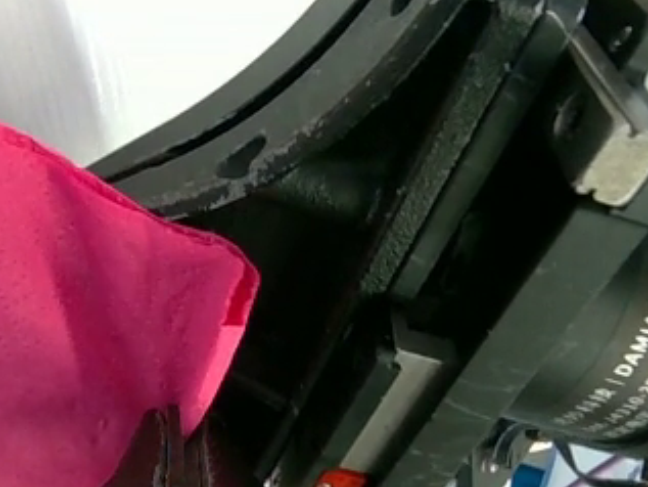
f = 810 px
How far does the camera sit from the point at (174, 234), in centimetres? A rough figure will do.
12 centimetres

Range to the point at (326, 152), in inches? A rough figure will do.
5 inches

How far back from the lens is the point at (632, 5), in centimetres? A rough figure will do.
11 centimetres

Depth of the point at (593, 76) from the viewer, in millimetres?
105 millimetres

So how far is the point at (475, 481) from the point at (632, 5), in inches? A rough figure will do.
14 inches

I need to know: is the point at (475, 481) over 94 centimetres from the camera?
nope

